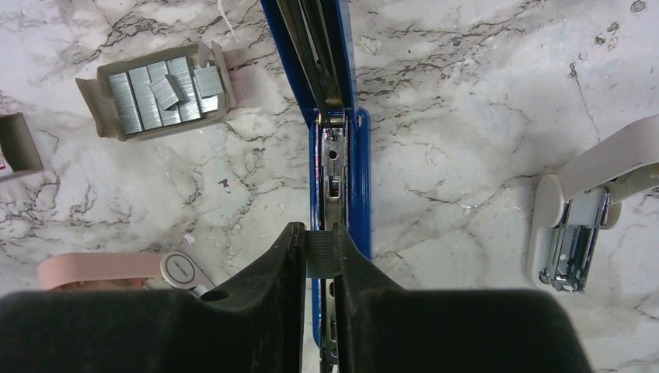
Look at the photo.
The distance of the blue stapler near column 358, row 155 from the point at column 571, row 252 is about 11 centimetres.
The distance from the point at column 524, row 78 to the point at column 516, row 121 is 2 centimetres.
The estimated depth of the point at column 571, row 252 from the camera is 16 centimetres.
